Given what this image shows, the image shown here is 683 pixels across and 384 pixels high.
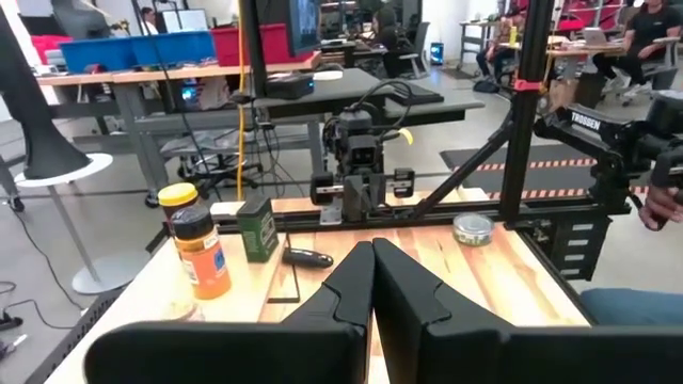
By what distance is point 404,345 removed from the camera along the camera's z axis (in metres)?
0.071

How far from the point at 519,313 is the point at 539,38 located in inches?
19.39

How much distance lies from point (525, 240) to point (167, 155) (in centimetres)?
252.7

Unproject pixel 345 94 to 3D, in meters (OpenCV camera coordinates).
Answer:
(0.003, -0.348, 1.188)

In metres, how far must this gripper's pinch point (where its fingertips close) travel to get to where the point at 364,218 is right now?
0.742

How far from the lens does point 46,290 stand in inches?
72.59

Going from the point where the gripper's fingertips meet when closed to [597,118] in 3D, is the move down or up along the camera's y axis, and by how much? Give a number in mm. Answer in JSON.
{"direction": "up", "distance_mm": 201}

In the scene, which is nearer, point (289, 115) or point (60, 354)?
point (289, 115)

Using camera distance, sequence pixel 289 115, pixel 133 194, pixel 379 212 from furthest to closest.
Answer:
pixel 133 194 → pixel 289 115 → pixel 379 212

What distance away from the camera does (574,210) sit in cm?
81.1

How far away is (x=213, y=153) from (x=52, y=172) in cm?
101.4

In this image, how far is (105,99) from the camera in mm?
2645

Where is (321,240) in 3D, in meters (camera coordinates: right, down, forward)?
(-0.053, 0.105, 0.812)

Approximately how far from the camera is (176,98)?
2.540 metres

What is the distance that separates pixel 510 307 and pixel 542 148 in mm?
3117

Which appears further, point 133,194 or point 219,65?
point 133,194

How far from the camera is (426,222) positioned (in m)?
0.832

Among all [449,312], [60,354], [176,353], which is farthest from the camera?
[60,354]

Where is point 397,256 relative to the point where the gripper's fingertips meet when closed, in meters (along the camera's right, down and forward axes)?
(0.004, -0.003, -0.020)

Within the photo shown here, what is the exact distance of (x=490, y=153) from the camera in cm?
75.4

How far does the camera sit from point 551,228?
83.1 cm

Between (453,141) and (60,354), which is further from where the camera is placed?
(453,141)

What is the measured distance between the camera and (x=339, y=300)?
0.066 metres

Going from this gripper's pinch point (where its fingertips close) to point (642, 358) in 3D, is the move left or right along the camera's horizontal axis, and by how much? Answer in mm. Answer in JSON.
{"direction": "right", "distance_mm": 20}

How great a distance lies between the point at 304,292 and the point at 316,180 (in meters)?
0.216

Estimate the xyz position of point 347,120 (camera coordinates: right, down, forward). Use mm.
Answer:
(6, -140, 639)

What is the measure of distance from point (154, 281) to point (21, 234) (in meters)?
2.772
